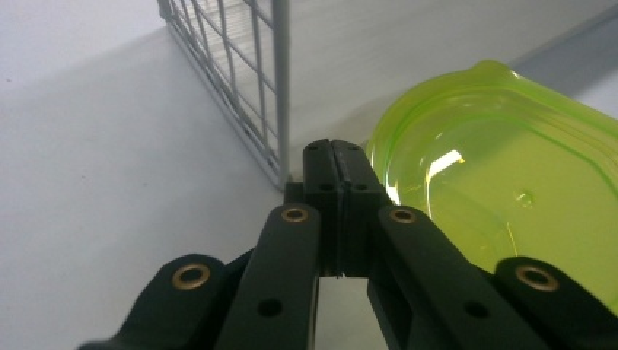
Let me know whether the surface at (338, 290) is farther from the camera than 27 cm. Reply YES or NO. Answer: NO.
